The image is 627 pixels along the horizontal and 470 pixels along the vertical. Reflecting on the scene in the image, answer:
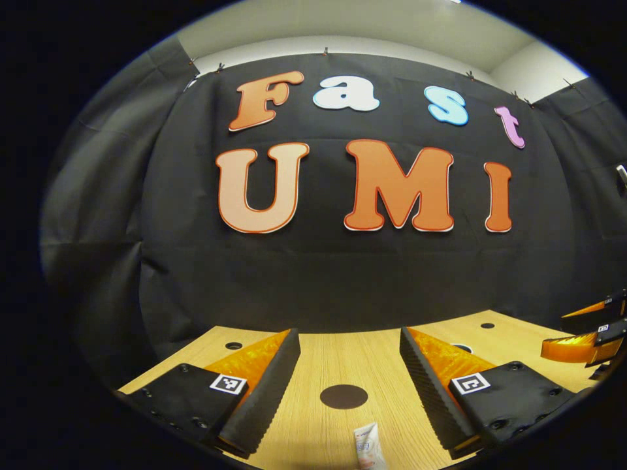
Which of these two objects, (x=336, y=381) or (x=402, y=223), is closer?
(x=336, y=381)

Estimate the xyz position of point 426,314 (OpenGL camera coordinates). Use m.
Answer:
(0.371, -0.310, -0.579)

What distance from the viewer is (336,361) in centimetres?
42.4

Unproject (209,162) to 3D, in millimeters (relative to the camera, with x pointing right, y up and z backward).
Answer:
(-363, 272, -608)

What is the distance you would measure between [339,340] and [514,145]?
1.030 m

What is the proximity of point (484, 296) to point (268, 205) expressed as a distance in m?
0.836

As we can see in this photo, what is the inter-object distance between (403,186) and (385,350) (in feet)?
1.743

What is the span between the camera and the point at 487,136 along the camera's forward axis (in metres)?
0.476

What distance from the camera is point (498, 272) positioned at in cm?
52.9

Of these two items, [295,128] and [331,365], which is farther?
[295,128]

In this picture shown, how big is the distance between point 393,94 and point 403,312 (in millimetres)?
842

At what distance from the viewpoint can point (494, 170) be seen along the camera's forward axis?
487 mm

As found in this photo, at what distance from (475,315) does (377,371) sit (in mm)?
491

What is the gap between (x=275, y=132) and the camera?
0.577 meters

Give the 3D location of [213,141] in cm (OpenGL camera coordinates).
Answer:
(-36.5, 36.2, -60.3)

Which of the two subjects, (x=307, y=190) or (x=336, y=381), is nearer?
(x=336, y=381)

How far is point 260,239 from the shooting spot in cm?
60.2

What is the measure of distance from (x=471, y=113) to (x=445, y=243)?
58.5 centimetres

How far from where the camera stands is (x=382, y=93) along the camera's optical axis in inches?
20.75

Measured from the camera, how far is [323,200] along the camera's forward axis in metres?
0.576

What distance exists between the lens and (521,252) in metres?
0.493
